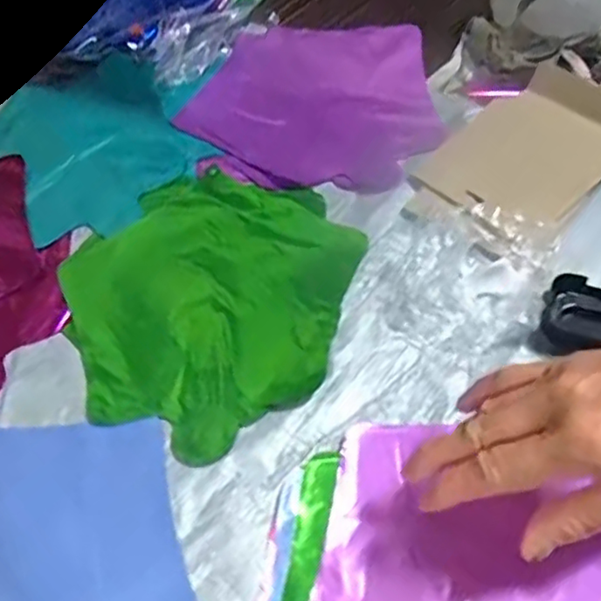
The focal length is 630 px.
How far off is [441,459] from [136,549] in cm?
19.4

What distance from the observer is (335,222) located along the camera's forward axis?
0.53 m

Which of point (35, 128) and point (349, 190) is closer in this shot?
point (349, 190)

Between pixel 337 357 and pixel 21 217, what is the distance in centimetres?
31.8

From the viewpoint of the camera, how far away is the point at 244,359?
45.2cm

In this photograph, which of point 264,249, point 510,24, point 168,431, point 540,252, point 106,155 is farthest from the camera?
point 510,24

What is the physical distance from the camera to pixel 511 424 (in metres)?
0.30

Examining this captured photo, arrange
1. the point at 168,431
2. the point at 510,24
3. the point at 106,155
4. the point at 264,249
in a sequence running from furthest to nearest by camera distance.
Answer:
the point at 510,24
the point at 106,155
the point at 264,249
the point at 168,431

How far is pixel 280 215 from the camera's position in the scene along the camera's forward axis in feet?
1.75

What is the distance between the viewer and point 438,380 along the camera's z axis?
433 mm

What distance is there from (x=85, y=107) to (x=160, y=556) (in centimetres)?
45.0

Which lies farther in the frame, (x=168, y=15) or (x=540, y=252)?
(x=168, y=15)

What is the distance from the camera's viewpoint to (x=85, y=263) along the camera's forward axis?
1.718 feet

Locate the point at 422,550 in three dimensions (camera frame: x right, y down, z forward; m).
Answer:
(0.071, 0.145, 0.367)

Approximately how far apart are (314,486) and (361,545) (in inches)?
1.74

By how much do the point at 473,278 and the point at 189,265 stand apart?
0.22 m

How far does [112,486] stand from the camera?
407 mm

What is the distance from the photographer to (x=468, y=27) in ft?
5.67

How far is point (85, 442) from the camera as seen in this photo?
0.42 metres

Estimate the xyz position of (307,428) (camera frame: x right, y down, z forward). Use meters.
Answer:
(0.004, 0.084, 0.417)

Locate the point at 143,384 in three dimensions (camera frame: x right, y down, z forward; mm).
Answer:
(-111, 59, 447)

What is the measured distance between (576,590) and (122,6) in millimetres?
631

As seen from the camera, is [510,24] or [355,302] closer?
[355,302]
